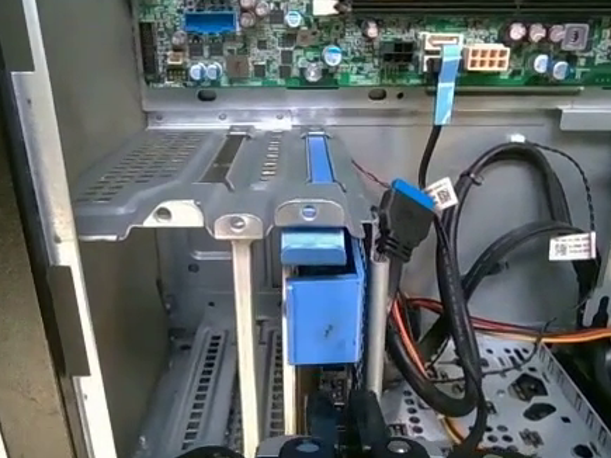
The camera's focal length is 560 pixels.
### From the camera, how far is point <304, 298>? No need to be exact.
It's 15cm away.

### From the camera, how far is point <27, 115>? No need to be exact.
It's 12cm away.

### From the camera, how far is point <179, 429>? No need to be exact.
It's 24cm away.

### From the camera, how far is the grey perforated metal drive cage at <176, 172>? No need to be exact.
It's 20cm away.

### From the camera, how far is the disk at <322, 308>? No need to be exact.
It's 15cm away.

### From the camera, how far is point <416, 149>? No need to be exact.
It's 30cm away.

